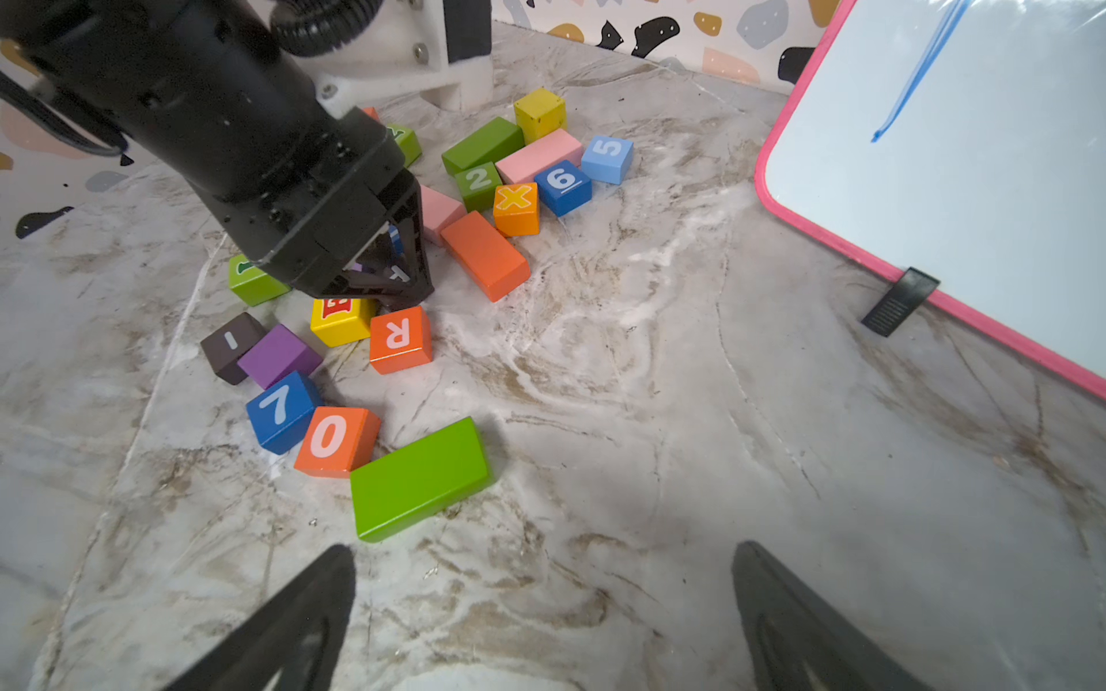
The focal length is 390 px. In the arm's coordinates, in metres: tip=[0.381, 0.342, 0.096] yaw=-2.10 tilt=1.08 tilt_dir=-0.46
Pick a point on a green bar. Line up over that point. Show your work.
Green bar: at (419, 478)
Going straight down, the gripper lands at: (571, 594)
Gap right in the picture ≈ -0.065 m
Gap up in the picture ≈ 0.040 m
Picture right, in the arm's axes = (cos(yaw), sin(yaw)) = (cos(-2.10), sin(-2.10)) = (-0.505, -0.863)
Picture up, in the arm's axes = (-sin(yaw), cos(yaw)) = (0.863, -0.505)
Move = gap right × picture right + gap up × picture up = -0.065 × (-0.505, -0.863) + 0.040 × (0.863, -0.505) = (0.067, 0.036) m
Target = tip + move = (0.381, 0.342) + (0.067, 0.036) = (0.448, 0.378) m
Length of the move = √(0.067² + 0.036²) = 0.076 m
Lined up before the move (within 0.02 m)? 0.076 ≥ 0.02, so no
